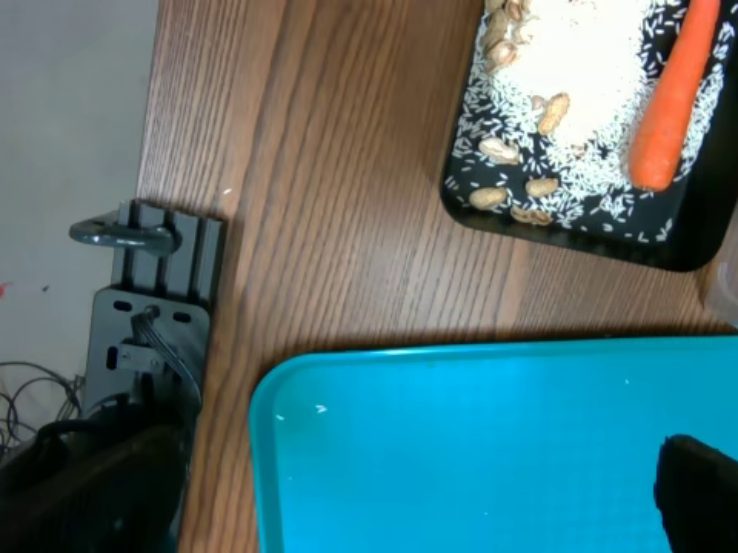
How far are the fingers' ends from the black clamp at (x=160, y=292)?
266 mm
